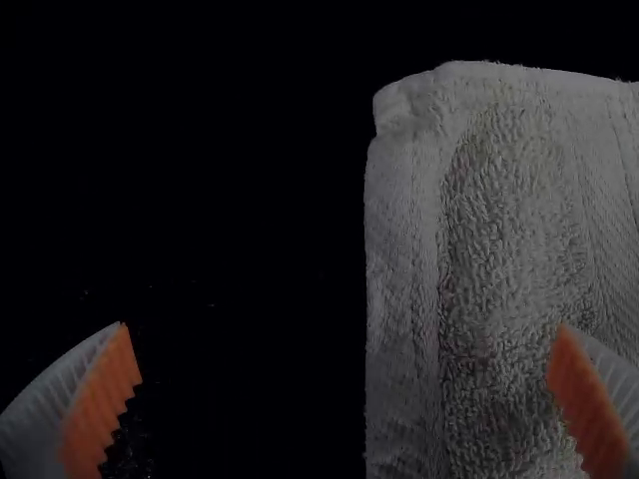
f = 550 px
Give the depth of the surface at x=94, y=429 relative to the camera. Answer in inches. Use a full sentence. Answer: Relative to the camera, the surface at x=94, y=429 sits at a depth of 3.7 in.
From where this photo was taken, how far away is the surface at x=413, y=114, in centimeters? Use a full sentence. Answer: In this image, the depth of the surface at x=413, y=114 is roughly 13.5 cm.
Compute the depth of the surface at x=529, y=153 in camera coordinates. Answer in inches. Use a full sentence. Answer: The camera is separated from the surface at x=529, y=153 by 5.5 in.
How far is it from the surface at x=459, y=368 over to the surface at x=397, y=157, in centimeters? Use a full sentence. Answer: The Euclidean distance from the surface at x=459, y=368 to the surface at x=397, y=157 measures 5.3 cm.
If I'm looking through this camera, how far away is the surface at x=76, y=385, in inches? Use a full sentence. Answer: From the lens, the surface at x=76, y=385 is about 3.6 in away.
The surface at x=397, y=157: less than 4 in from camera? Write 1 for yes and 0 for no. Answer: 0
